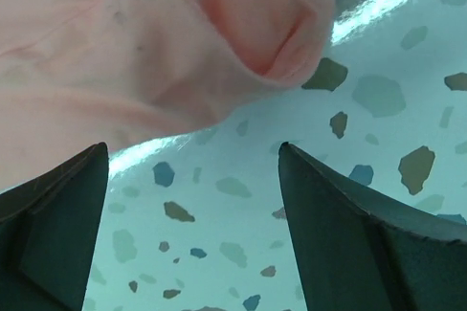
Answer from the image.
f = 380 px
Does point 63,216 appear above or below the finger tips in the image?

Below.

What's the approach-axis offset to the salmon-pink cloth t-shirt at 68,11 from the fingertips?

~0.063 meters.

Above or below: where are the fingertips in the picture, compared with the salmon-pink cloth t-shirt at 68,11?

Below.

